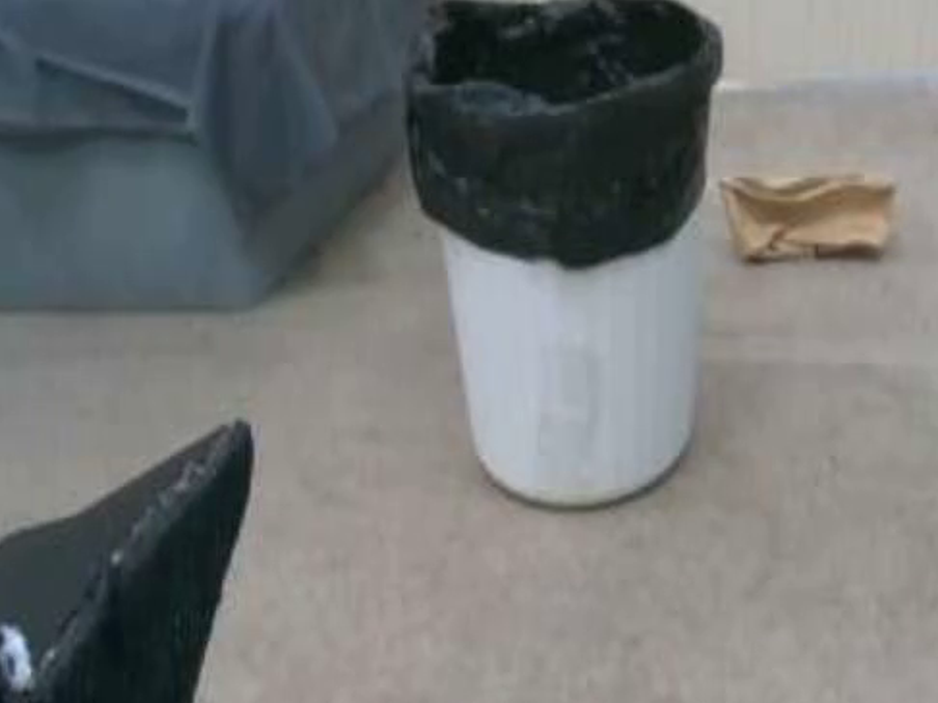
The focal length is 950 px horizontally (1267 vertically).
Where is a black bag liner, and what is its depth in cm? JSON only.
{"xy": [556, 111], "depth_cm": 62.0}
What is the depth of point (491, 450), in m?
0.78
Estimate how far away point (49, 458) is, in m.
0.90
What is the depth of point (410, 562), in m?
0.73
